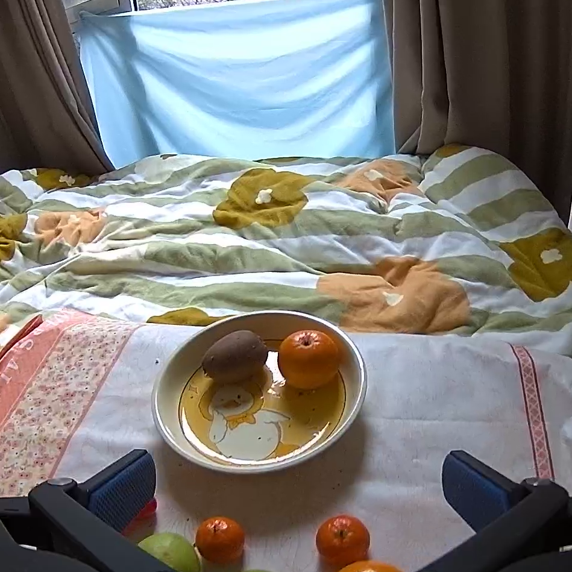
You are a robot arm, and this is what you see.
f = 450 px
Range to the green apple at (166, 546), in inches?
11.1 in

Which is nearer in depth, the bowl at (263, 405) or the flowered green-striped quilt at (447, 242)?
The bowl

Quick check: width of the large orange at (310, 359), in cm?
5.6 cm

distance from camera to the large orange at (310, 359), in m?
0.401 m

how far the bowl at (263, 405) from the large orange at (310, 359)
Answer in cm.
6.3 cm

